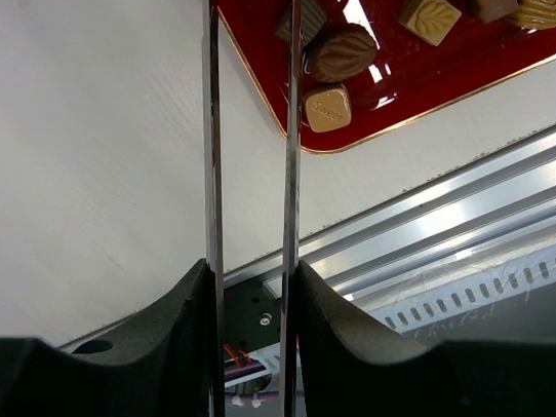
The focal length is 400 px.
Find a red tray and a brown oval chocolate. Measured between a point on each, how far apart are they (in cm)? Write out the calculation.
Red tray: at (415, 77), depth ≈ 22.3 cm
Brown oval chocolate: at (345, 53), depth ≈ 20.3 cm
Difference in the image plane ≈ 4.4 cm
Depth difference = 22.3 − 20.3 = 2.0 cm
Total distance = √(difference in the image plane² + depth difference²) = √(4.4² + 2.0²) = 4.8 cm
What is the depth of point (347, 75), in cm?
20.9
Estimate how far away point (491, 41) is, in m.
0.21
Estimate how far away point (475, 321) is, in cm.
33.2
